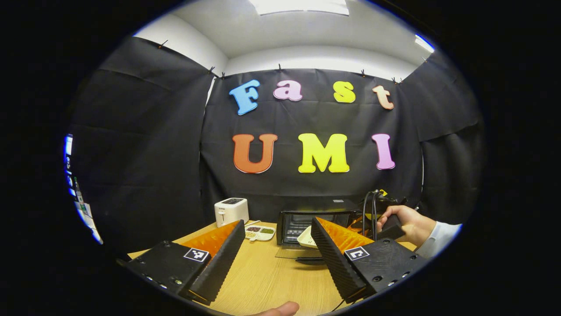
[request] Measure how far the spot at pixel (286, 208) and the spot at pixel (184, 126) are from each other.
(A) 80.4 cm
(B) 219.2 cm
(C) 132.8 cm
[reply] A
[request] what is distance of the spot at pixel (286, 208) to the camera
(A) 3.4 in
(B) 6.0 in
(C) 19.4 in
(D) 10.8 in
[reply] C
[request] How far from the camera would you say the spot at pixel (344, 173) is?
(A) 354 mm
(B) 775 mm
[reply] B
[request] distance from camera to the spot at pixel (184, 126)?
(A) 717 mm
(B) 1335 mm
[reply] A
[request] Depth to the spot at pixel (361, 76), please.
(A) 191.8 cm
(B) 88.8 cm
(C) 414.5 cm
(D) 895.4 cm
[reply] B
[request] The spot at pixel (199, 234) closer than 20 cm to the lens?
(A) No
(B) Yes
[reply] A
